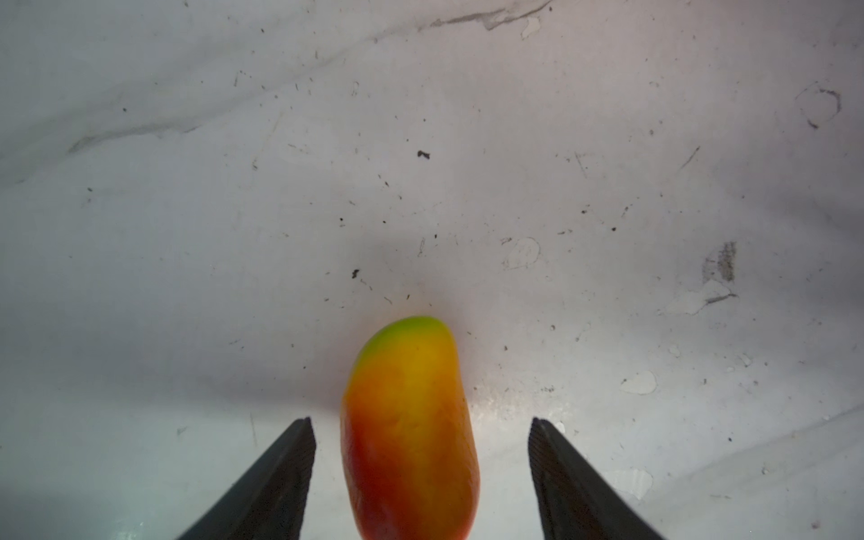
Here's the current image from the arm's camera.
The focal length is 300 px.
the glossy round orange plastic fruit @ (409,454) fingertip range	0.5 centimeters
